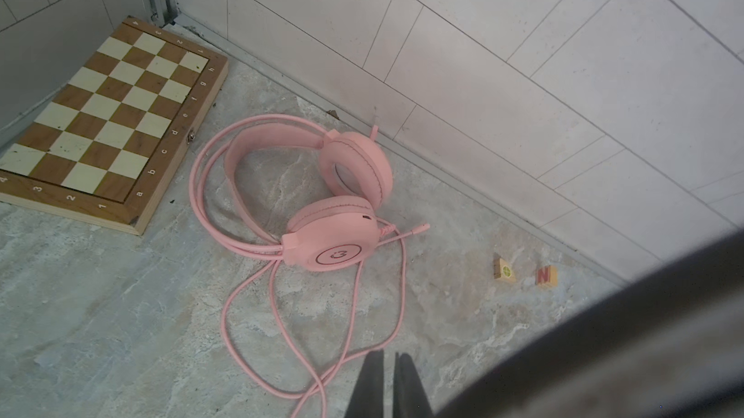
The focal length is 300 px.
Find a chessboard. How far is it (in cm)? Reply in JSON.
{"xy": [89, 166], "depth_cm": 30.3}
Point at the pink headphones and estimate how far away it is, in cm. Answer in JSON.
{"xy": [336, 232], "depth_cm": 30.8}
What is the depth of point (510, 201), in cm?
57.5
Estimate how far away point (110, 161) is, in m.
0.311
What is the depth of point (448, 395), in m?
0.382
